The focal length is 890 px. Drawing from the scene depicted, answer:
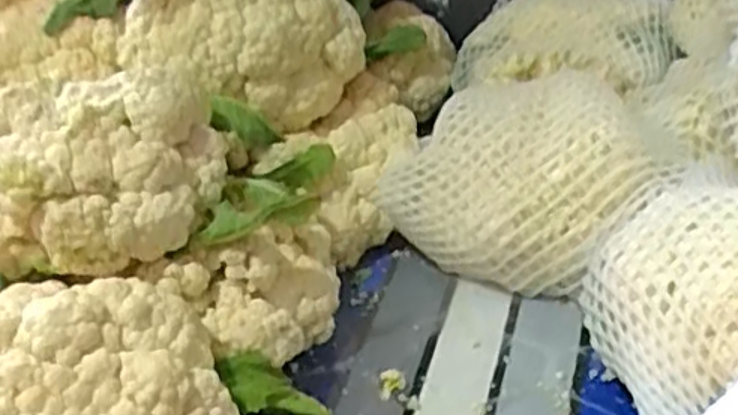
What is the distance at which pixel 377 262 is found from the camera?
0.76 metres

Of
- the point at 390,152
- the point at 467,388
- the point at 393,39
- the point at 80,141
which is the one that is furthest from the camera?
the point at 393,39

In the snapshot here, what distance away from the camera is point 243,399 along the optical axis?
1.826 ft

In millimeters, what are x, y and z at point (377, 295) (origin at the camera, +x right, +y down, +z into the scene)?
(7, 72, 722)

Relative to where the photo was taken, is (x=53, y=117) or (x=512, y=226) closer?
(x=53, y=117)

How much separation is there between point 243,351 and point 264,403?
0.128ft

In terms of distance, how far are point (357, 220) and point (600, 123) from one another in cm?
20.7

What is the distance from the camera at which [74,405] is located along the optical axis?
1.554 feet

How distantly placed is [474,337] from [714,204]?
202mm

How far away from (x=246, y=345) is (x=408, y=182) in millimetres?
203

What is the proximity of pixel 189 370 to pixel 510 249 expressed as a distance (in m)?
0.27

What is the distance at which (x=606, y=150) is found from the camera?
652 mm

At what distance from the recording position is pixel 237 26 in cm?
66.1

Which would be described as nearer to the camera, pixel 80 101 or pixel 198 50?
pixel 80 101

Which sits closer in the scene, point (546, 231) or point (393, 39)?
point (546, 231)

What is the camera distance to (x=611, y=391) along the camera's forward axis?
24.07 inches

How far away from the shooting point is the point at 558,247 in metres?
0.66

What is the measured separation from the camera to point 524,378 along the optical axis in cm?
62.5

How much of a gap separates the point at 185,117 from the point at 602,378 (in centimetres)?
33.8

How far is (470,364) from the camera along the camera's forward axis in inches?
25.47

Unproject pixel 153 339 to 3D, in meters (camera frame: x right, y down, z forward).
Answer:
(-0.125, 0.076, 0.510)

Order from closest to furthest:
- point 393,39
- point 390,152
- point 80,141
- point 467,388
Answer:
point 80,141
point 467,388
point 390,152
point 393,39

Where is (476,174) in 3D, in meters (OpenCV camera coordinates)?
(0.082, -0.025, 0.684)
